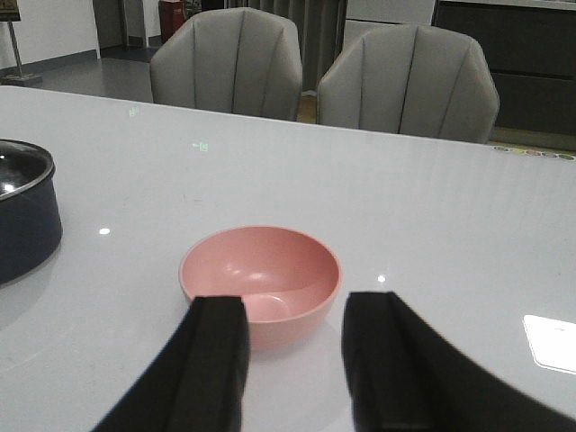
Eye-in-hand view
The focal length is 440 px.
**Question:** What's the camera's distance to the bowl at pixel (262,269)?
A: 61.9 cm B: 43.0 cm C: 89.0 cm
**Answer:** B

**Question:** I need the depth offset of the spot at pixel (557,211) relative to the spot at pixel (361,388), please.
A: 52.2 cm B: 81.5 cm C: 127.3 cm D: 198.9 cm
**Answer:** A

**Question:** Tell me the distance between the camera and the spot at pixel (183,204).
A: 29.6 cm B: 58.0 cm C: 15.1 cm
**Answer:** B

